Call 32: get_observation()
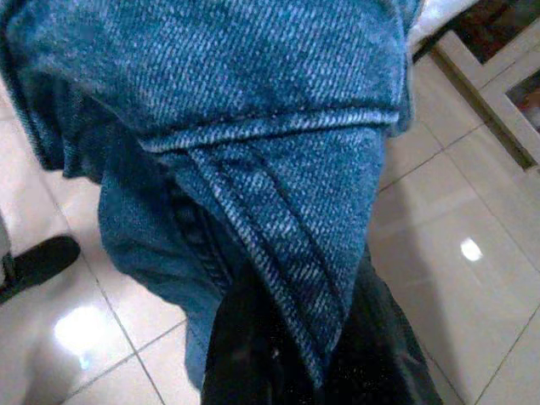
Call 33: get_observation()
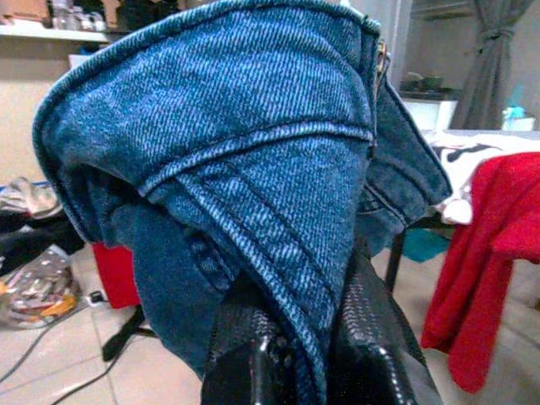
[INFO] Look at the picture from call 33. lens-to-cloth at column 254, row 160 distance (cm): 6.7
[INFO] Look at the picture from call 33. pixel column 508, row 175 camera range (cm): 43.7
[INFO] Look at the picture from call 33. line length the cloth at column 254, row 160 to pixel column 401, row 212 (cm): 11.3
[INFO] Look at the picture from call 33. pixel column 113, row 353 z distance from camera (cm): 102.4
